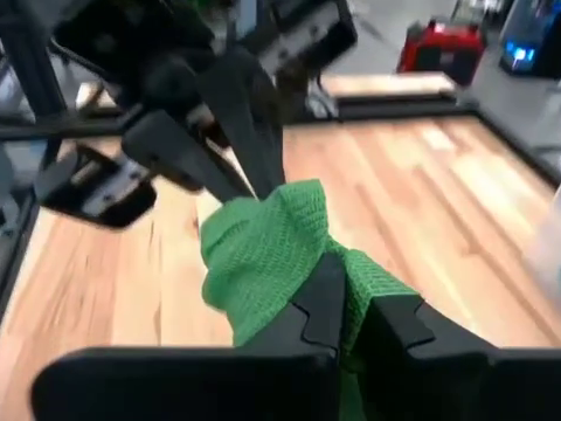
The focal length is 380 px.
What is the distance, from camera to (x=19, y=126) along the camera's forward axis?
22.50 inches

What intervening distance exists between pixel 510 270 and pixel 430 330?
17.88 inches

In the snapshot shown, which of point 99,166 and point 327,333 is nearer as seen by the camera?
point 327,333

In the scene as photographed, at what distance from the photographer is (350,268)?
0.09m

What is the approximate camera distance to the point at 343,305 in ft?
0.24

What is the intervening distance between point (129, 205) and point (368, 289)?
17.6 centimetres

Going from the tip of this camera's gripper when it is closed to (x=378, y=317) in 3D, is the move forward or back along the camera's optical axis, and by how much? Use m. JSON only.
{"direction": "back", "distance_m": 0.035}

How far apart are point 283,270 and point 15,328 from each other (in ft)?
1.22

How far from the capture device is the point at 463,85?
255.4 centimetres

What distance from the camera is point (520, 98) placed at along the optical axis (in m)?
2.60

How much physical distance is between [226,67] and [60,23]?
70 millimetres

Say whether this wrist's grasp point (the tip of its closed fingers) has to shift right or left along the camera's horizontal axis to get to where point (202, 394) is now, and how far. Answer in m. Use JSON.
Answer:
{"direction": "left", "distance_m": 0.026}

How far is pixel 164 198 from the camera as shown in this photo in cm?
50.7

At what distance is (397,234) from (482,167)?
0.764ft

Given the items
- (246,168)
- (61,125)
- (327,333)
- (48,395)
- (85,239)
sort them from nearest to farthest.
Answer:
1. (48,395)
2. (327,333)
3. (246,168)
4. (85,239)
5. (61,125)

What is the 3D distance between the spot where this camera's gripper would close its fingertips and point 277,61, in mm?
133

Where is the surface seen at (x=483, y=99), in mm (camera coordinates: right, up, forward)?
(1435, 782, 2555)

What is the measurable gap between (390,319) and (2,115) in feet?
2.28

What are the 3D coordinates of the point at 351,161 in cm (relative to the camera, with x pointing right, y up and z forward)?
(11.1, 7.6, 58.5)

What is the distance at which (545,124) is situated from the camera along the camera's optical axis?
2.33 metres

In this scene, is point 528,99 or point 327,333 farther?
point 528,99

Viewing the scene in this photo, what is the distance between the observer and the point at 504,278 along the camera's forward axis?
426 millimetres

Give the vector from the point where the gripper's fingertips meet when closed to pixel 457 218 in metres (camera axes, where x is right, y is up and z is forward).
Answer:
(0.224, 0.007, 0.393)

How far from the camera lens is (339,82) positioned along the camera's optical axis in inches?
30.04

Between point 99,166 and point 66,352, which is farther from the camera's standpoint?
point 66,352

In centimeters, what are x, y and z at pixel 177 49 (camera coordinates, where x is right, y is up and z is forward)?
(-4.7, 7.4, 17.7)

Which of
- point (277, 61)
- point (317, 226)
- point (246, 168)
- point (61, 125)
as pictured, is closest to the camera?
point (317, 226)
